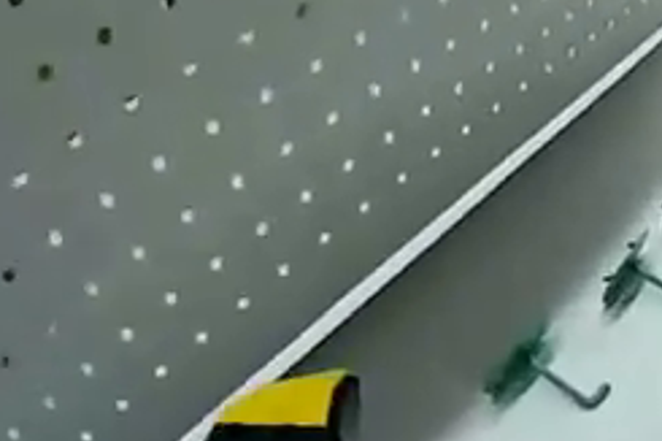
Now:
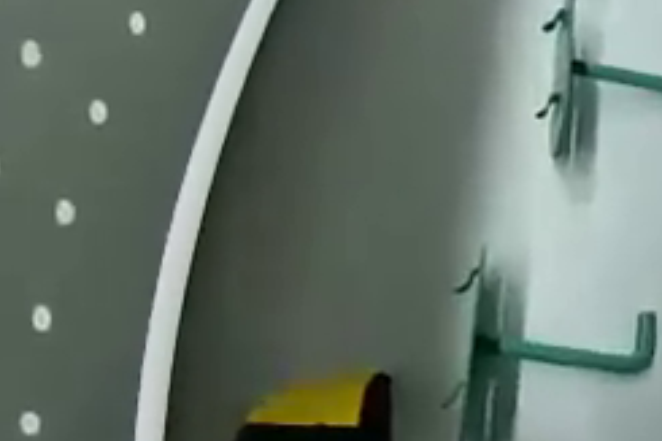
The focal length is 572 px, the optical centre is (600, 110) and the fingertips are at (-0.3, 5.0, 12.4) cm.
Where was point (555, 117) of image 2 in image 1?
[610, 282]
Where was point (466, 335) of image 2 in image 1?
[515, 347]
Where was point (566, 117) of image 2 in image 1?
[616, 285]
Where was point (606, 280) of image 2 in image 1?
[599, 363]
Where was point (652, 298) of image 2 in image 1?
[614, 382]
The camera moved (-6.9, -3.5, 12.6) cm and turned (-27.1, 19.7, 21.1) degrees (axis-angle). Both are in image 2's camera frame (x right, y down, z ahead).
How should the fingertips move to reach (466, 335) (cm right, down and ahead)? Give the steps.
Same point in image 1: (515, 347)
Lens distortion: too large to triangulate
Estimated depth: about 12.6 cm
Right of the camera: about -3.2 cm
Down from the camera: about 5.3 cm
Offset = (right, down, depth) - fingertips = (-3.2, 5.3, 12.6) - (-0.3, 5.0, 12.4) = (-2.9, 0.3, 0.2) cm
If I closed now, would that point be between the fingertips? maybe
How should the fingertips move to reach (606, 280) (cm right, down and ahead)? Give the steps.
Same point in image 1: (599, 363)
Lens distortion: too large to triangulate
Estimated depth: about 13.3 cm
Right of the camera: about 0.1 cm
Down from the camera: about 4.1 cm
Offset = (right, down, depth) - fingertips = (0.1, 4.1, 13.3) - (-0.3, 5.0, 12.4) = (0.4, -0.9, 0.9) cm
If I closed now, would that point be between the fingertips? maybe
